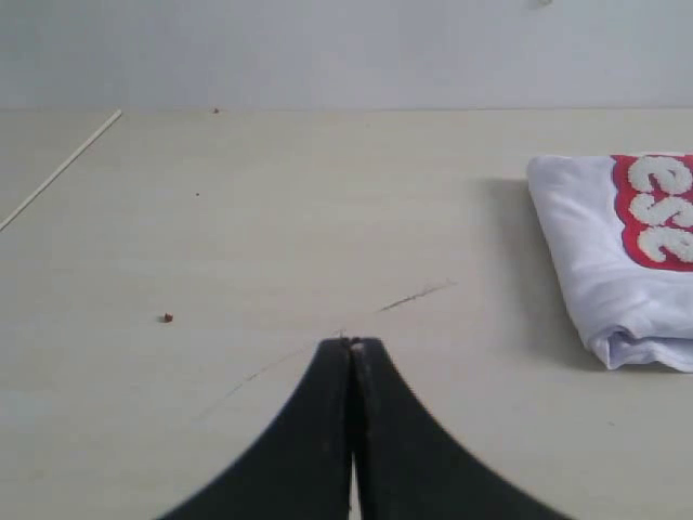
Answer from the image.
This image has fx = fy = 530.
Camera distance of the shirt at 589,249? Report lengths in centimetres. about 37.8 cm
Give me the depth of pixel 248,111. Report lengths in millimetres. about 675 mm
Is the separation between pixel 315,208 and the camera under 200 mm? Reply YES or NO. NO
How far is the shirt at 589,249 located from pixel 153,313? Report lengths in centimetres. about 31.2 cm
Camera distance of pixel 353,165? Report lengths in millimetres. about 549 mm
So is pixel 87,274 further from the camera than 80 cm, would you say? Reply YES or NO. NO
